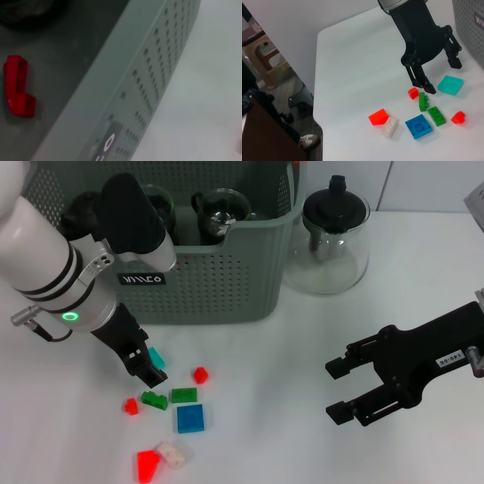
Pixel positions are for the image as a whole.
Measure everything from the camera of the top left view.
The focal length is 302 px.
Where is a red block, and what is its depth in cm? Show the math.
Location: (17, 85)
Edges: (11, 55), (24, 117)
Apparent span = √((24 − 11)² + (117 − 55)²) = 63 px
True span ≈ 4.9 cm
Distance = focal length × true span ÷ apparent span = 302 × 4.9 ÷ 63 = 23.5 cm
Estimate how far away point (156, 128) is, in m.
0.23
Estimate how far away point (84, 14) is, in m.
0.26
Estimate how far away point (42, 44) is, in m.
0.26
